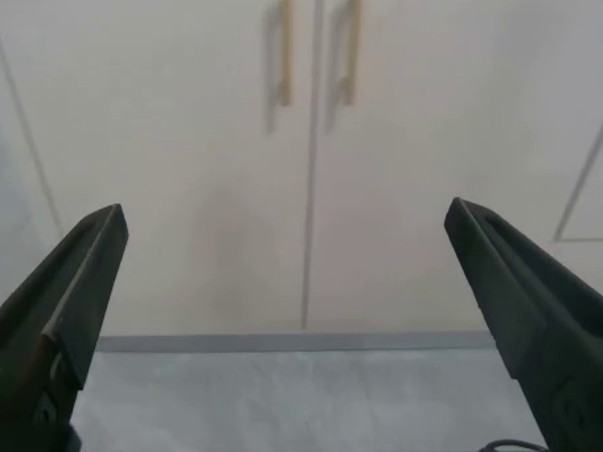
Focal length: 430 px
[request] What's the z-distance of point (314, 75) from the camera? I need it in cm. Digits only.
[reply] 53.8
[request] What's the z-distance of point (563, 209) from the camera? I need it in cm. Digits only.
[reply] 68.3
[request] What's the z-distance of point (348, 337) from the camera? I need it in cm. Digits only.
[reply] 83.8
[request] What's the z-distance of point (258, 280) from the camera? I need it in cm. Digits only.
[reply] 71.0
